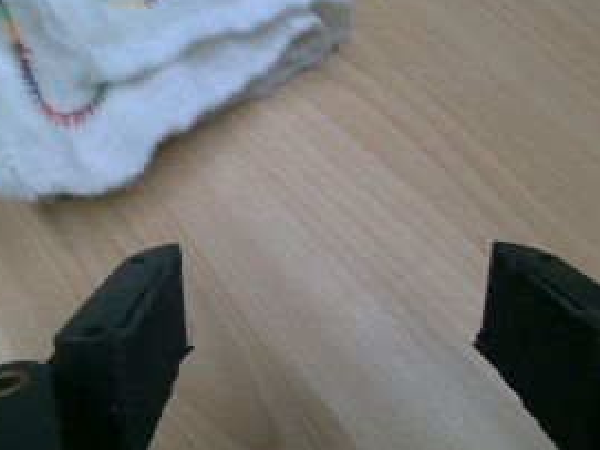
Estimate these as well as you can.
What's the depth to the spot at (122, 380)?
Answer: 6.5cm
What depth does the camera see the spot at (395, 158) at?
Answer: 18.6cm
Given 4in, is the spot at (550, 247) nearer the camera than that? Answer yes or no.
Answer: no
